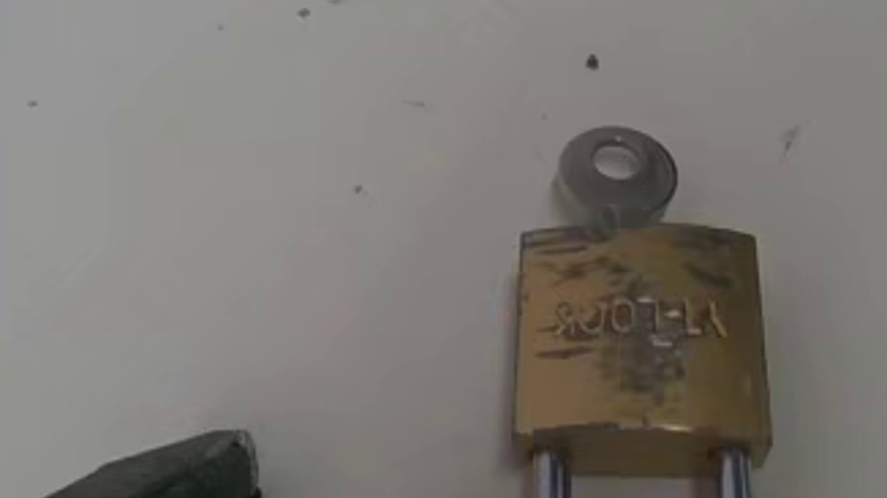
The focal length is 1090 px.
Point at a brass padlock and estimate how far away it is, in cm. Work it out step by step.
Position in the image: (638, 333)
Opposite edges: (515, 390), (765, 390)
Apparent size = 765 - 515 = 250 px
True size ~ 2.3 cm
Depth = focal length * true size / apparent size = 1090 * 2.3 / 250 = 10.0 cm
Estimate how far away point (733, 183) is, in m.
0.123
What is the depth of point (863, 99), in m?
0.128
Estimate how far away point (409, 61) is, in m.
0.134
